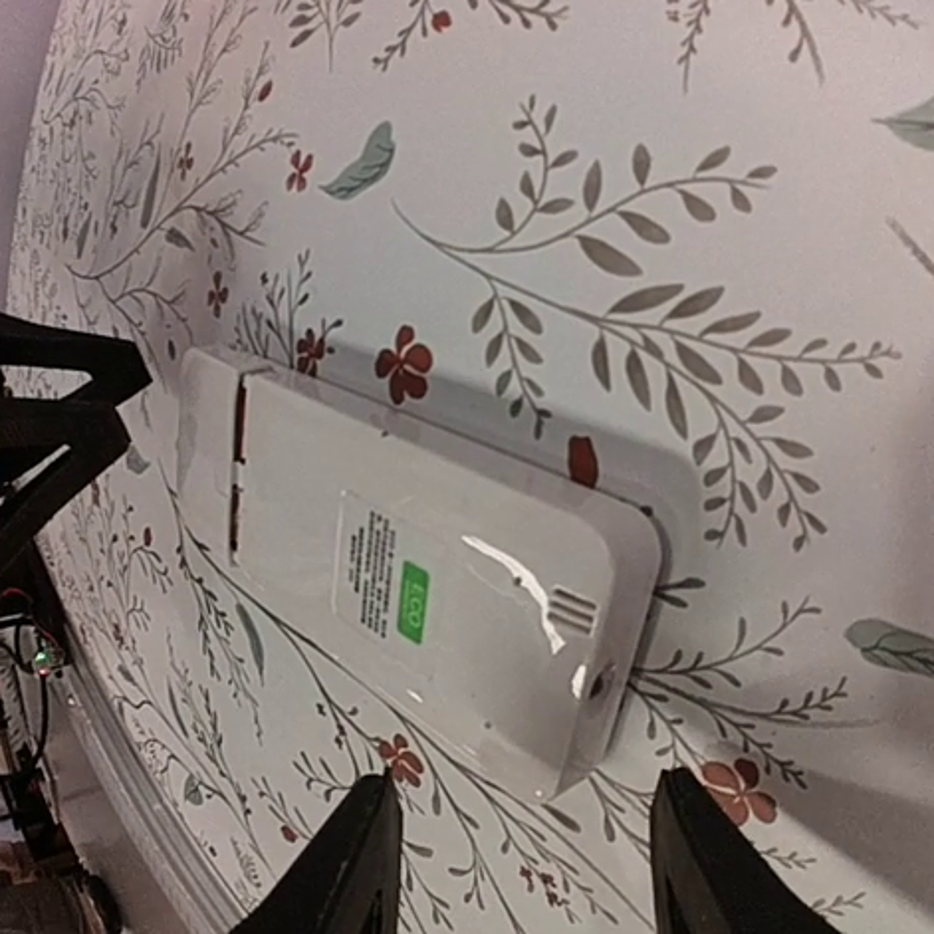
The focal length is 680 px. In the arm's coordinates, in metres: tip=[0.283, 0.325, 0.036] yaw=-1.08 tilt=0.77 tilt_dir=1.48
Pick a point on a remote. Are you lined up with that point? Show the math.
Remote: at (415, 580)
Where the gripper would land if it went straight down: (565, 776)
Gap right in the image ≈ -0.031 m
Gap up in the image ≈ 0.030 m
Image right, in the arm's axes = (cos(yaw), sin(yaw)) = (cos(-1.08), sin(-1.08)) = (0.471, -0.882)
Image up, in the arm's axes = (-sin(yaw), cos(yaw)) = (0.882, 0.471)
Move = gap right · image right + gap up · image up = -0.031 · (0.471, -0.882) + 0.030 · (0.882, 0.471) = (0.012, 0.041) m
New position = tip + move = (0.283, 0.325) + (0.012, 0.041) = (0.295, 0.366) m
Distance to move = √(0.012² + 0.041²) = 0.043 m
Lined up (within 0.02 m)? 0.043 ≥ 0.02, so no
